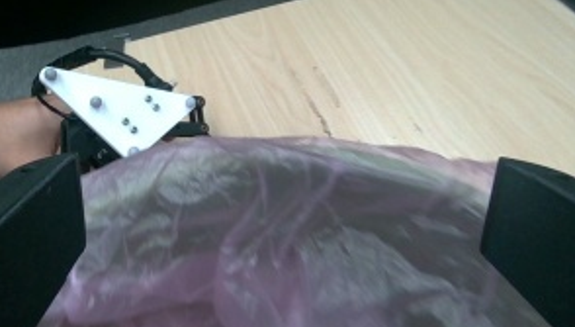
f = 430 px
How far away from the viewer does the bag @ 296,235 sit? Measure in centimetres. A rough figure will do.
Answer:
14 centimeters.
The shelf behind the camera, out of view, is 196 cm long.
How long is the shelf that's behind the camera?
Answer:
196 cm
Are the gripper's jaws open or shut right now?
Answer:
They're open.
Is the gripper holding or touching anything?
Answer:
Crumpled, see-through pinkish plastic lies between its fingers, but it's not clear whether they are touching it.
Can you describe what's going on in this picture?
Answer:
A sheer pinkish-purple plastic bag or sheet fills the lower part of the view, between two dark gripper fingers. Behind it is a light wood-grain surface, and at the left there is a white triangular plate with grey round knobs on a black device, next to part of someone's hand or arm.
